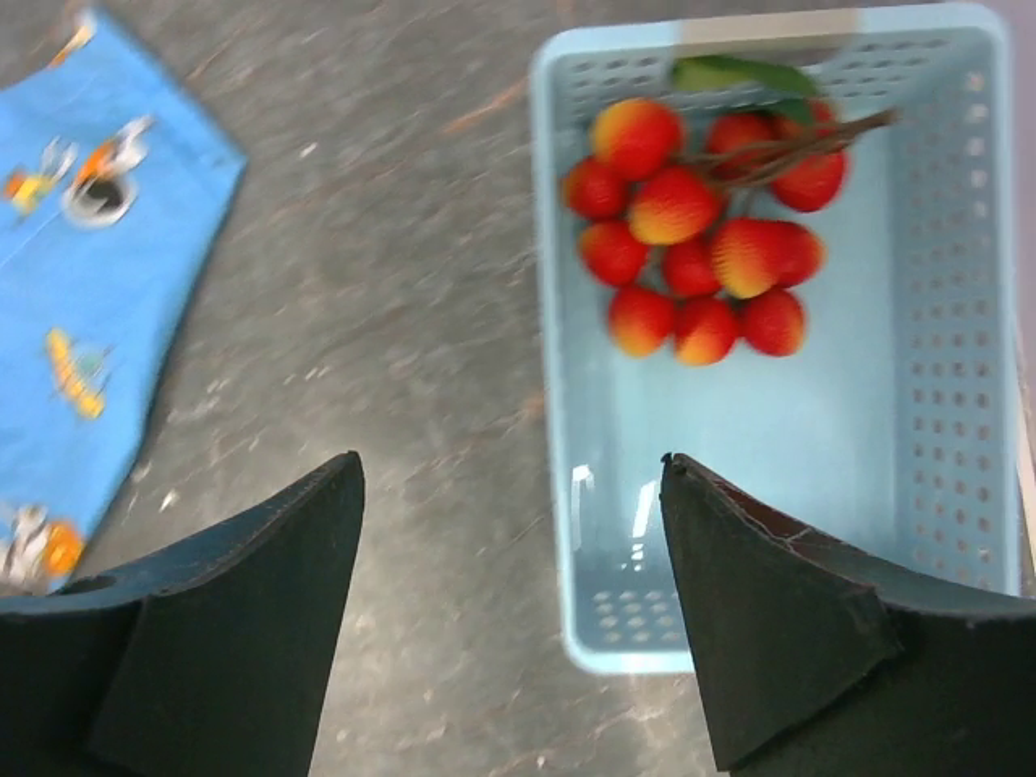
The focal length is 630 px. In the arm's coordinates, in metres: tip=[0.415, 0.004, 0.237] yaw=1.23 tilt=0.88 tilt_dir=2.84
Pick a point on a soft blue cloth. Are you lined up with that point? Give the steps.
Soft blue cloth: at (99, 275)
Going straight down, the gripper lands at: (529, 413)
Error right in the image ≈ -0.244 m
Error up in the image ≈ 0.078 m
Image right, in the arm's axes = (cos(yaw), sin(yaw)) = (cos(1.23), sin(1.23)) = (0.334, 0.942)
Image up, in the arm's axes = (-sin(yaw), cos(yaw)) = (-0.942, 0.334)
Move = error right * image right + error up * image up = -0.244 * (0.334, 0.942) + 0.078 * (-0.942, 0.334) = (-0.155, -0.204) m
Target = tip + move = (0.415, 0.004) + (-0.155, -0.204) = (0.260, -0.200) m
Distance to move = sqrt((-0.155)^2 + (-0.204)^2) = 0.256 m
Lined up (within 0.02 m)? 0.256 >= 0.02, so no
